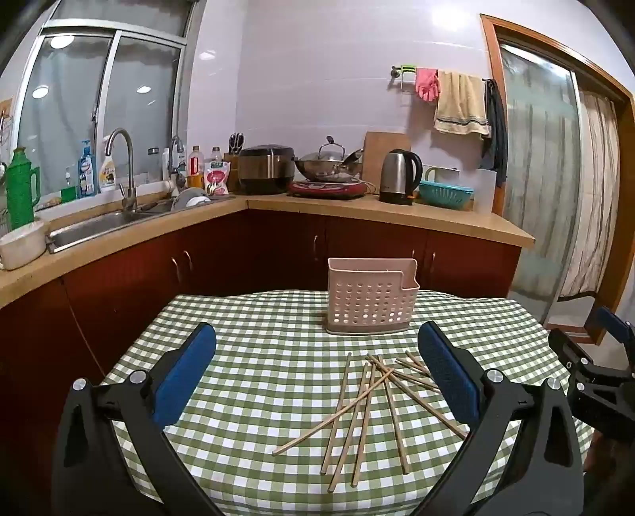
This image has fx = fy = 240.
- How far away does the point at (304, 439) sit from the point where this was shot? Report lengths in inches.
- Around 10.1 in.
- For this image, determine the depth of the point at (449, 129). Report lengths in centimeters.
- I'd estimate 98.3 cm.
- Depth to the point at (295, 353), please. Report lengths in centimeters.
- About 42.3 cm from the camera.
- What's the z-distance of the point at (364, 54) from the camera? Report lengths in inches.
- Its depth is about 41.2 in.
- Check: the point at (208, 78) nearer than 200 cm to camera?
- Yes
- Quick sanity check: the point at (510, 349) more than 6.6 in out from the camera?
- Yes
